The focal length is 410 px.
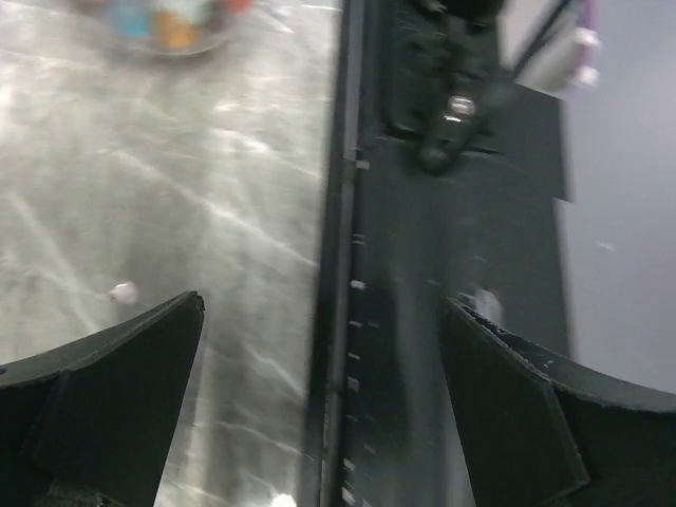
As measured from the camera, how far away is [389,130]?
207 millimetres

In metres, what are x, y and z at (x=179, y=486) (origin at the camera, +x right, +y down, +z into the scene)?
(-0.056, 0.082, 0.146)

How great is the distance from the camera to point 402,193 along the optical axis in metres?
0.203

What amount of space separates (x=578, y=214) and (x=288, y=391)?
7.36 inches

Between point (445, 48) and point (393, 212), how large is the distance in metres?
0.102

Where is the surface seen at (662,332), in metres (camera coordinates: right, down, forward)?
(0.184, 0.043, 0.231)

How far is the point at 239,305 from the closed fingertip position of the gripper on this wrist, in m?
0.039

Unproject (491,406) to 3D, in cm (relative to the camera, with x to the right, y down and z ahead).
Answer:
(3.7, 3.6, 9.7)

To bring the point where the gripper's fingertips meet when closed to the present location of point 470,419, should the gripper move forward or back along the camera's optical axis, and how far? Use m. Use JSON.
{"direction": "back", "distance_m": 0.036}

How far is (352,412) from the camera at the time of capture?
169 mm

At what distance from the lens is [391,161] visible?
0.675 ft

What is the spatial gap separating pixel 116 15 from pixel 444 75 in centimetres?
16.2

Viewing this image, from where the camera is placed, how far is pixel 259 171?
0.611 ft

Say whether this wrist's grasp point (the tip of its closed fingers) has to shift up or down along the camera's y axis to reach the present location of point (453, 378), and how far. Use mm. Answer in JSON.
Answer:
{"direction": "down", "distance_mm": 21}

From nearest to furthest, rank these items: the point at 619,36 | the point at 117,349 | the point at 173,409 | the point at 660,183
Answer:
1. the point at 117,349
2. the point at 173,409
3. the point at 660,183
4. the point at 619,36

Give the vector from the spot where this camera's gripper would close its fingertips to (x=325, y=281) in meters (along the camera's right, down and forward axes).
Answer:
(0.001, -0.007, 0.033)

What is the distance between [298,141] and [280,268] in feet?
0.207

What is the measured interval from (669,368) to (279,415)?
21.5 centimetres

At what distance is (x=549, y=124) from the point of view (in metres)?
0.243

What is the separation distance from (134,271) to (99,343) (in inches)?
2.86

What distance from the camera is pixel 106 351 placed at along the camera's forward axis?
8.9cm

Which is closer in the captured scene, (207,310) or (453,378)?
(453,378)

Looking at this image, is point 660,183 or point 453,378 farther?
point 660,183

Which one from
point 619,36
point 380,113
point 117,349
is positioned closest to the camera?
point 117,349

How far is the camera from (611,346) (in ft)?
0.711

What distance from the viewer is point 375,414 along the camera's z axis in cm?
17.2

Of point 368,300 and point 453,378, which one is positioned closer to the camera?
point 453,378
